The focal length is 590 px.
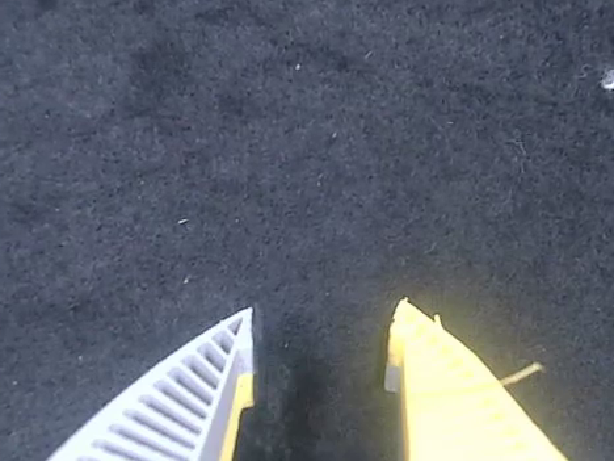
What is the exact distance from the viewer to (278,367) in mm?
153

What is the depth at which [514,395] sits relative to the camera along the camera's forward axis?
16.9 cm

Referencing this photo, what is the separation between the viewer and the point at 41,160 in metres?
0.142

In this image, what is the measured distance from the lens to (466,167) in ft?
0.552

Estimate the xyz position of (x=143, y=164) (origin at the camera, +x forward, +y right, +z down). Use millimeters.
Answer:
(148, -40, -16)

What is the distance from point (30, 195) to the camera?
0.464ft

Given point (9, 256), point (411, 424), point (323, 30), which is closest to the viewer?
point (411, 424)

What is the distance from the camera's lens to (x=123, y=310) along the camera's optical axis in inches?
5.71

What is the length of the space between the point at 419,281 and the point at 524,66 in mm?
71

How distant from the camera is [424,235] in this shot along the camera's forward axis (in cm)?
16.4

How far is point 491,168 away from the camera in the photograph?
170 millimetres

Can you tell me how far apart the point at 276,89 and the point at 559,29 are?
0.294 feet

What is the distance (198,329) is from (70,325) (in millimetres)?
29

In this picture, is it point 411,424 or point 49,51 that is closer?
point 411,424

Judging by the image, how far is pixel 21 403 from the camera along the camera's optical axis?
13.9cm

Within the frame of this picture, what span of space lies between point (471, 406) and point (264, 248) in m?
0.072

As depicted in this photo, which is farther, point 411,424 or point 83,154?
point 83,154

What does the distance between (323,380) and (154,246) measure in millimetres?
56

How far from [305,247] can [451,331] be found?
0.049 m

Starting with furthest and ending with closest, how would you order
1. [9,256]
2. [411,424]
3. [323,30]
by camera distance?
1. [323,30]
2. [9,256]
3. [411,424]

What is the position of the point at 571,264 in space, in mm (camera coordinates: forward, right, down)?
(175, 80, 10)

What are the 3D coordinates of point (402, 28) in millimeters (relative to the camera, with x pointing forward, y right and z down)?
(166, 26, -56)

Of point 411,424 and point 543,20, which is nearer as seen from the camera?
point 411,424
